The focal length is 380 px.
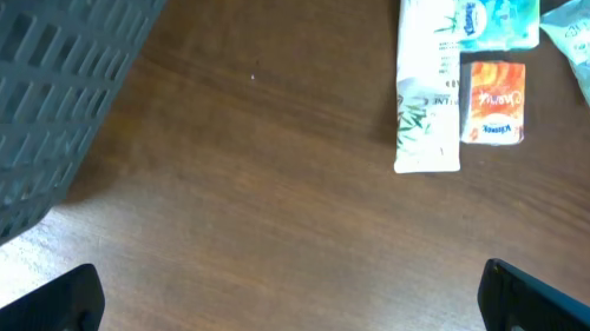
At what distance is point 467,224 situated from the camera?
385mm

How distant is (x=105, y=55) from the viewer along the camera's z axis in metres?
0.299

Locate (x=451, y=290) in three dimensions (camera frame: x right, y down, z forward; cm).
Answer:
(15.8, 12.6, 39.1)

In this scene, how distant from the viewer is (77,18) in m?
0.233

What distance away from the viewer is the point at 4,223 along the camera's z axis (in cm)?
28.7

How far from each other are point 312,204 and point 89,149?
0.750 feet

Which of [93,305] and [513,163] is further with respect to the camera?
[513,163]

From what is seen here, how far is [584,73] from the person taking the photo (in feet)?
1.108

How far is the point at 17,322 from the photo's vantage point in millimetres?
71

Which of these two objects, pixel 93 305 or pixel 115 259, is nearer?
pixel 93 305

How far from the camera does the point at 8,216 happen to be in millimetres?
290

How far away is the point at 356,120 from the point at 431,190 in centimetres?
10.1

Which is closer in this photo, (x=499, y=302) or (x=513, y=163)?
(x=499, y=302)

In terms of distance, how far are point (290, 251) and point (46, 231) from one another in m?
0.248

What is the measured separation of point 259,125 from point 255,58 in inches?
2.58

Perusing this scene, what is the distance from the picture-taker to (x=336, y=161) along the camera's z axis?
379mm

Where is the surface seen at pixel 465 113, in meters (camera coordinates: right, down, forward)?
(0.157, -0.048, 0.350)

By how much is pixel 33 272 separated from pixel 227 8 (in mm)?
331

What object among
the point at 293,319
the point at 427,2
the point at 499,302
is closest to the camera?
the point at 499,302

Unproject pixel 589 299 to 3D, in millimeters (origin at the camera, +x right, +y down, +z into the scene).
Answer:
(299, 136, 391)

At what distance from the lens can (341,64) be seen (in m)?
0.370

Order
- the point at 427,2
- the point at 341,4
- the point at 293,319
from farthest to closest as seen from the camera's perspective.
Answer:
the point at 293,319
the point at 341,4
the point at 427,2
